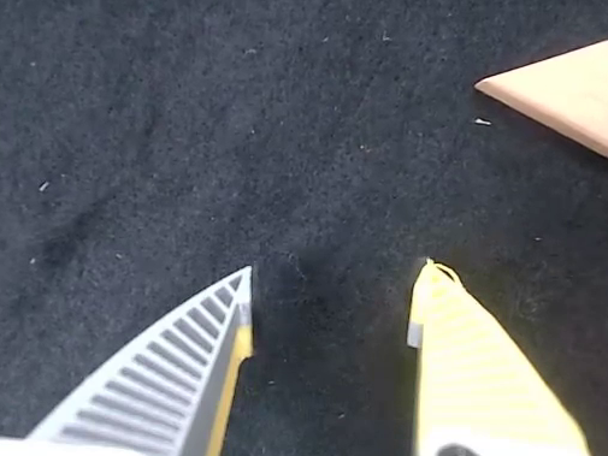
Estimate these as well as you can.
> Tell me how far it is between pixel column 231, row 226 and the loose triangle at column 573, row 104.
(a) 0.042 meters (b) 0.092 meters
(b)
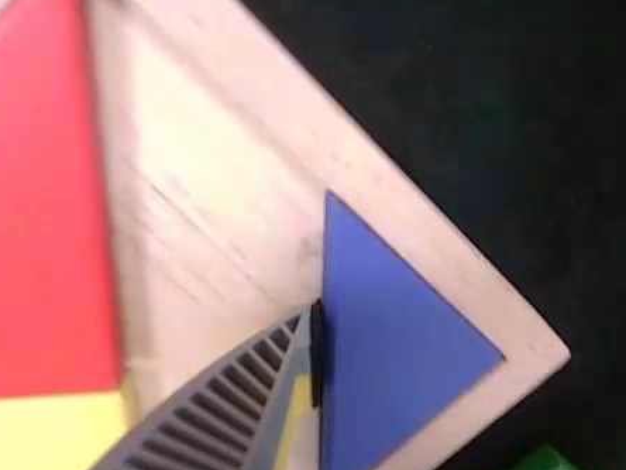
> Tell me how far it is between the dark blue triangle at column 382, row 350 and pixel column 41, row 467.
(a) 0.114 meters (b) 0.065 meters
(b)
